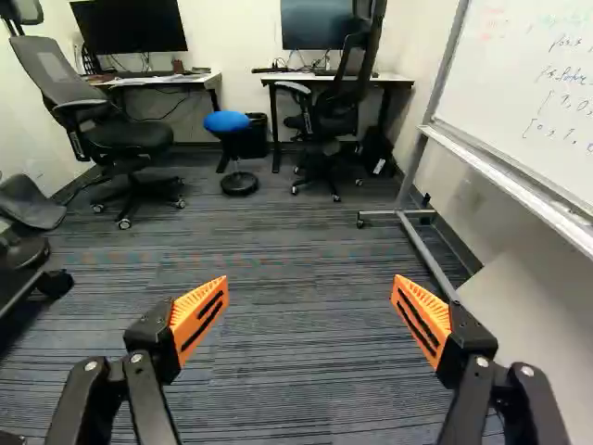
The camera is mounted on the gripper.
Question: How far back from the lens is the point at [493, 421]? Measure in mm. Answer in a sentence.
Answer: The point at [493, 421] has a depth from the camera of 751 millimetres.

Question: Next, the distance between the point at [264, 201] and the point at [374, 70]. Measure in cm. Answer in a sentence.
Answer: The real-world distance between the point at [264, 201] and the point at [374, 70] is approximately 170.2 centimetres.

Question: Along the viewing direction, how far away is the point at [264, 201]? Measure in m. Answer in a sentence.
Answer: The depth of the point at [264, 201] is 1.788 metres.

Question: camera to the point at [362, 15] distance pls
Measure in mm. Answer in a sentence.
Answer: The estimated depth of the point at [362, 15] from the camera is 1204 millimetres.

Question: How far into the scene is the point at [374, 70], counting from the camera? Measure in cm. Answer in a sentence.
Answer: The z-distance from the camera to the point at [374, 70] is 214.4 centimetres.

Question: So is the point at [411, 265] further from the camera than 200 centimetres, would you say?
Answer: No

